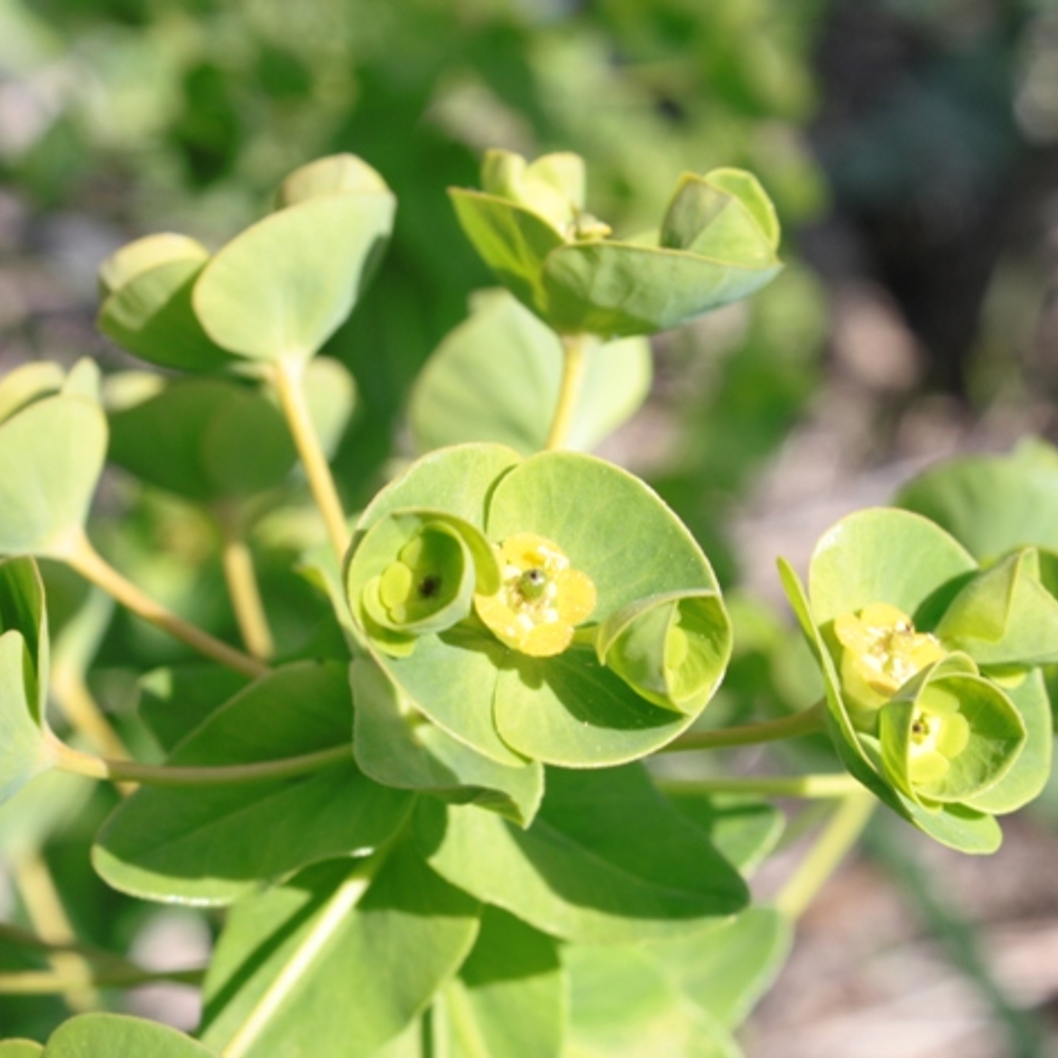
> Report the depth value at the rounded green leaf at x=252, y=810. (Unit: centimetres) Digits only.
17.5
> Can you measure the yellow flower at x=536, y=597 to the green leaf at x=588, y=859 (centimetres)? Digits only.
2.7
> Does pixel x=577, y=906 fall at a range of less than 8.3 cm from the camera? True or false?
False
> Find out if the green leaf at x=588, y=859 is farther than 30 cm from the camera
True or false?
False
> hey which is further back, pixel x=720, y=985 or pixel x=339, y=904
pixel x=720, y=985
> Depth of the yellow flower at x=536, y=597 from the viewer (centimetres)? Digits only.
16.1
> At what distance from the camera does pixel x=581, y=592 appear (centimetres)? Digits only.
16.2
